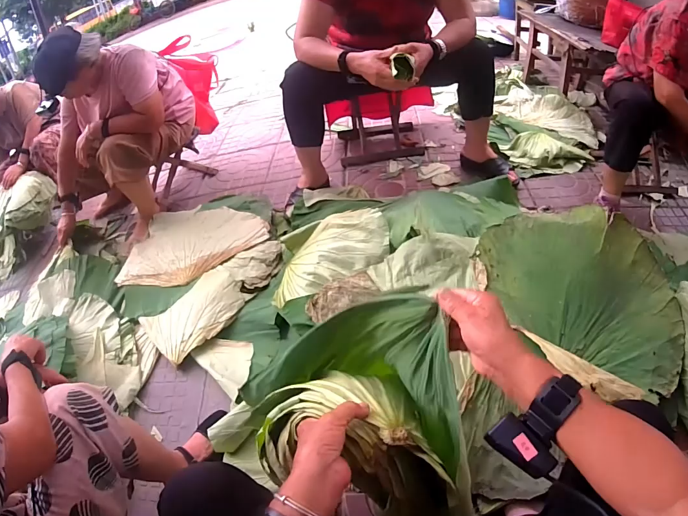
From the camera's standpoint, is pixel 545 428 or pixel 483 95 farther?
pixel 483 95

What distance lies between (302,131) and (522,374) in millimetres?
969

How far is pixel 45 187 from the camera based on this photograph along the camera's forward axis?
1357 millimetres

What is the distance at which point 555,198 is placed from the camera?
1135 millimetres

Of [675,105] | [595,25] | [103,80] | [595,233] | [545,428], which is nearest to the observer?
[545,428]

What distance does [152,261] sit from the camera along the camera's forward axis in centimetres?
115.5

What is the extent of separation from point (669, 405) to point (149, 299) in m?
1.392

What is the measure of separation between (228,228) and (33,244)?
46.45 inches

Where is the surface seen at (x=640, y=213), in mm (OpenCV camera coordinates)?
(965, -181, 1039)

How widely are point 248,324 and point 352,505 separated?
1.671 ft

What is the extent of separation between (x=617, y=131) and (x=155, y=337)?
1.350m

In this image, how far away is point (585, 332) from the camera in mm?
640

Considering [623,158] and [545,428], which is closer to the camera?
[545,428]

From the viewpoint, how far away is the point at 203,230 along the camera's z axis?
4.051 feet

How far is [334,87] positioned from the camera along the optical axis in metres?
0.974

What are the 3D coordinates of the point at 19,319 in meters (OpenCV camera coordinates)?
(-1.277, 0.183, 1.144)

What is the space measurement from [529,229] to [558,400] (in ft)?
1.630

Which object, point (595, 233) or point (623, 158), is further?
point (623, 158)

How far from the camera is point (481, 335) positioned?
35.4 centimetres

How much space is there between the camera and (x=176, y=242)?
1225 millimetres

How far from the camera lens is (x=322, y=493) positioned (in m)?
0.305

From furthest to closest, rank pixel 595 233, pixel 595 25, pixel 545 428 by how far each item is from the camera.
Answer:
pixel 595 25 > pixel 595 233 > pixel 545 428

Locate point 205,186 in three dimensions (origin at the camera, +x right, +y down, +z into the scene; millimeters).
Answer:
(-564, -297, 1529)
